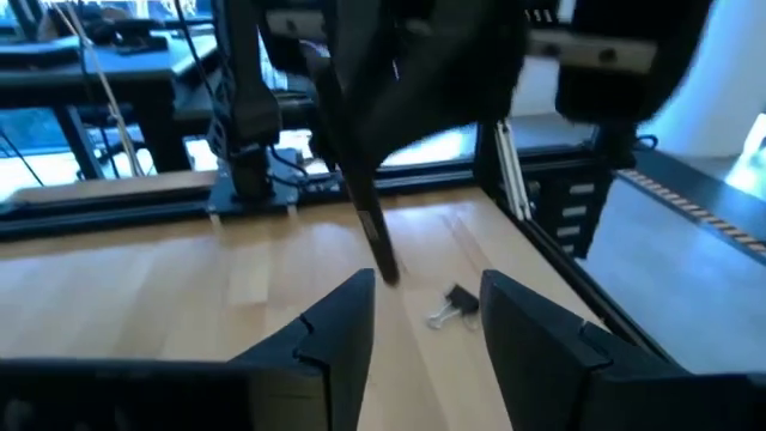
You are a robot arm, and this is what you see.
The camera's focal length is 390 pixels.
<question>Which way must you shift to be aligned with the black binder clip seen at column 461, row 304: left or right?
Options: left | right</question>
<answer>right</answer>
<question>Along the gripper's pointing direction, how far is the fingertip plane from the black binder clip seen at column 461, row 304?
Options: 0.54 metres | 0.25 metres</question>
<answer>0.25 metres</answer>
